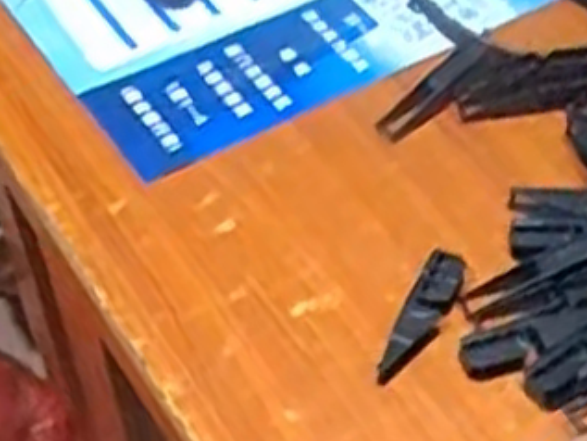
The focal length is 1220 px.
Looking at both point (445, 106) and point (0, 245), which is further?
point (0, 245)

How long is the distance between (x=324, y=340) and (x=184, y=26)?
20.6 cm

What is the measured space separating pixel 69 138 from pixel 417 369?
19.9 cm

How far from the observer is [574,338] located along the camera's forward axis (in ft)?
1.554

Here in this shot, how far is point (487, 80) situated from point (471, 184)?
0.062 meters

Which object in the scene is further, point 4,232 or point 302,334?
point 4,232

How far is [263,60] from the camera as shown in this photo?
0.605 metres

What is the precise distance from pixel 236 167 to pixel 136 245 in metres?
0.060

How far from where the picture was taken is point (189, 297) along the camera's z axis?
50.7 centimetres

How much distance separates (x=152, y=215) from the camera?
21.16 inches

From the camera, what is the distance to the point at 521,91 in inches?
22.84

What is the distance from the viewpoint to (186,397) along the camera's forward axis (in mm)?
472

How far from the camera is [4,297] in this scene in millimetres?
1244

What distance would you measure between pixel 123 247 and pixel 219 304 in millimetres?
53

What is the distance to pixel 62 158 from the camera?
0.558 m

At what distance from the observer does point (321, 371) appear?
1.571ft

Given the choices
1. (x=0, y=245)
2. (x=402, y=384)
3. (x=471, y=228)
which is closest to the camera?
(x=402, y=384)

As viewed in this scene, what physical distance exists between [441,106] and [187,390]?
0.627 feet

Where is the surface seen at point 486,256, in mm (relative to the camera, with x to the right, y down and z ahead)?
(82, 16, 517)

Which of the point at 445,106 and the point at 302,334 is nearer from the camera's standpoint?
the point at 302,334

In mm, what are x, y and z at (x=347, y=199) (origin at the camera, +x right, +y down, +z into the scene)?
(24, -9, 544)

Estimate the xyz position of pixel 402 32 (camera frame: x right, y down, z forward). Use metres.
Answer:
(0.056, -0.096, 0.620)

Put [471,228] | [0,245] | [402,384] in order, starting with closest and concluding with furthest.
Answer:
[402,384]
[471,228]
[0,245]
